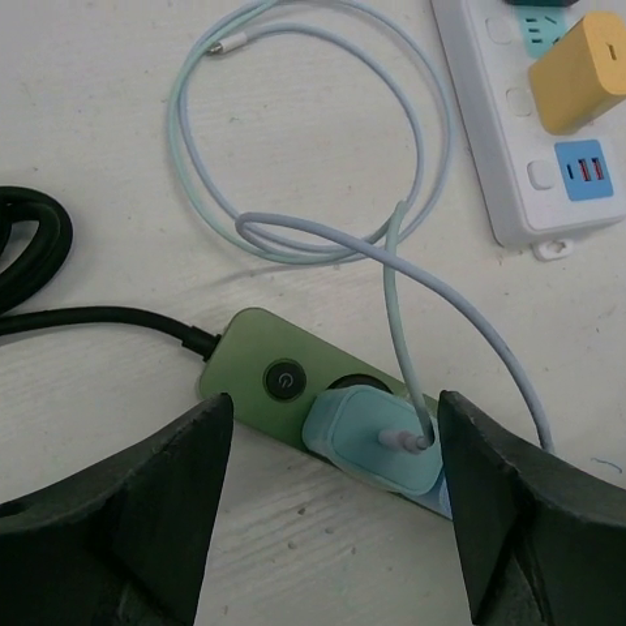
**Question:** Shifting the gripper to the camera's right: is that moving closer to the white power strip?
**Answer:** Yes

**Question:** If rows were numbered upward starting from the bottom edge, which of the yellow plug or the white power strip would be in a higher-numbered row?
**Answer:** The yellow plug

**Question:** Sharing only one half of the picture, right or left, which half would mostly show the yellow plug?
**Answer:** Right

**Question:** Shifting the gripper to the camera's right: is that moving closer to the white power strip?
**Answer:** Yes

